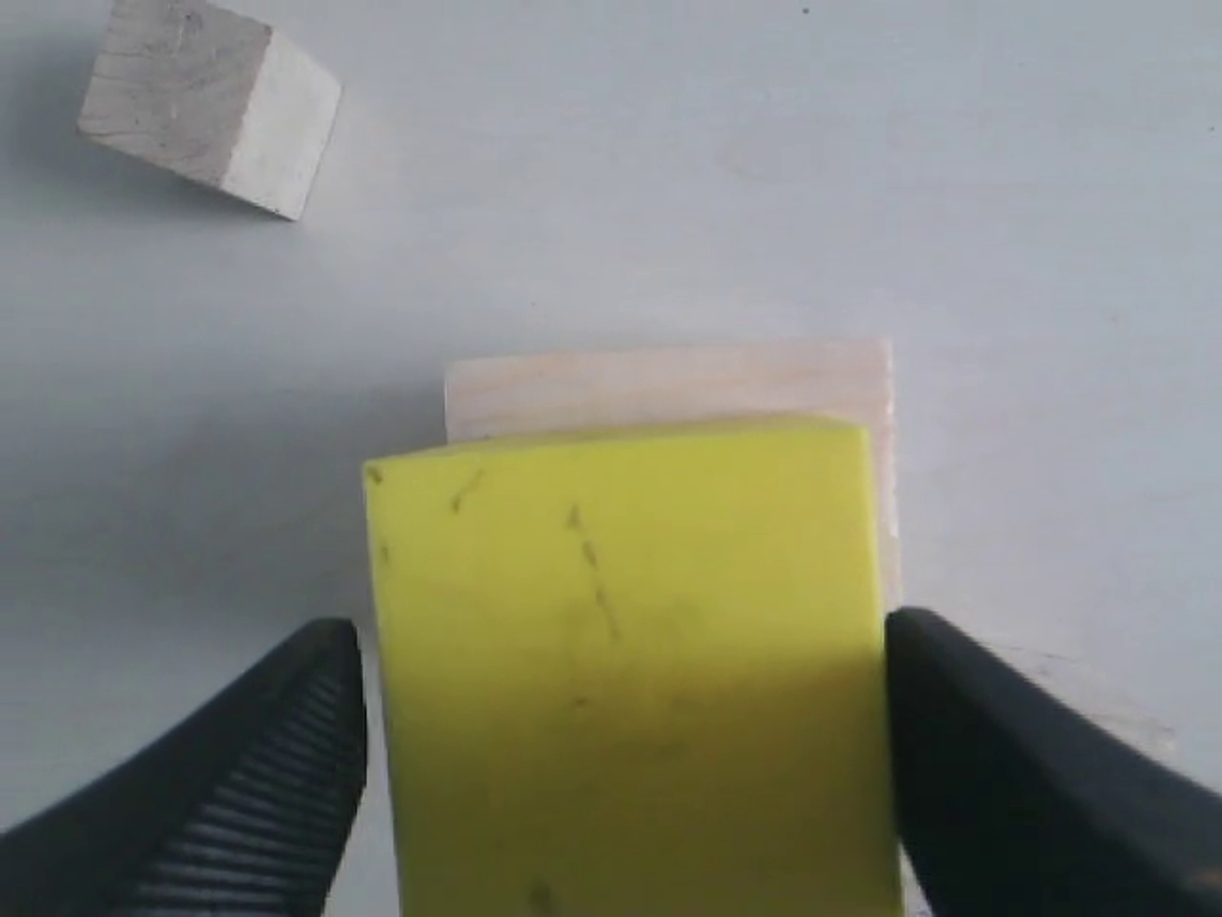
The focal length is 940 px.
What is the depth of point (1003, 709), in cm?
9.2
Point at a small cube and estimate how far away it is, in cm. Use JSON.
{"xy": [201, 90], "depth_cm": 21.3}
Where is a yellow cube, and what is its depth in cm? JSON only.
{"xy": [631, 621], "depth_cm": 10.9}
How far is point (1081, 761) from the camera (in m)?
0.084
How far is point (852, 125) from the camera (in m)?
0.239
